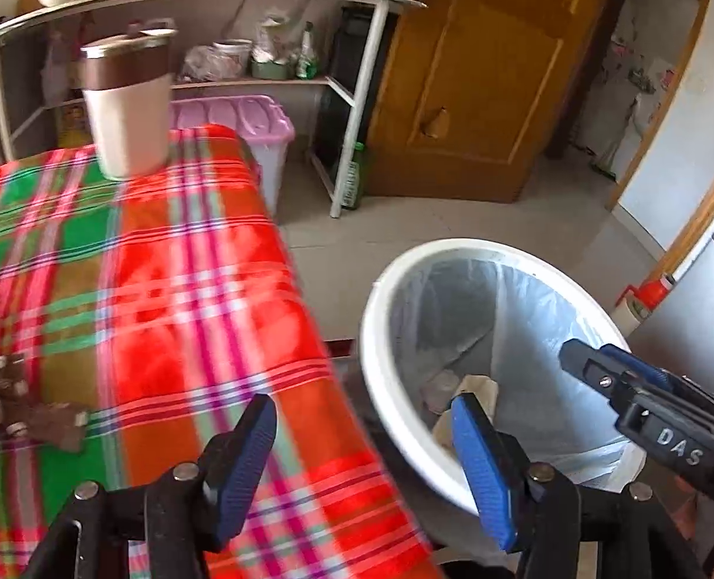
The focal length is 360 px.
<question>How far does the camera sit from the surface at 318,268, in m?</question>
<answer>0.992</answer>
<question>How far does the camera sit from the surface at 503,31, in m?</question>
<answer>0.912</answer>
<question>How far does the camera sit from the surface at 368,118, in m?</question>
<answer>1.114</answer>
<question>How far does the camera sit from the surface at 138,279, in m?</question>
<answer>0.204</answer>
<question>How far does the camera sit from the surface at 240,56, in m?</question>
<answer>0.905</answer>
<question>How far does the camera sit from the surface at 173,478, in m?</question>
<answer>0.066</answer>
